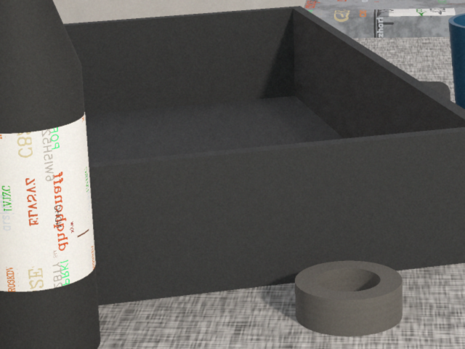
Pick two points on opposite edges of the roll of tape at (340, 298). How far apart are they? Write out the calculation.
True size ≈ 5.3 cm
Edge pixels: (295, 298), (402, 298)
Size in the image = 402 − 295 = 107 px
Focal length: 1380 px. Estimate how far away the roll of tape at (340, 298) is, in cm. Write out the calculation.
Distance from the camera = focal length × true size / size in the image = 1380 × 5.3 / 107 = 68.4 cm
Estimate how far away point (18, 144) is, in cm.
61.3
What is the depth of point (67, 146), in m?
0.625
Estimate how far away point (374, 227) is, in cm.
74.1
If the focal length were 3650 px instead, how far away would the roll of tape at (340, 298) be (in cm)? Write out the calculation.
Distance from the camera = focal length × true size / size in the image = 3650 × 5.3 / 107 = 180.8 cm
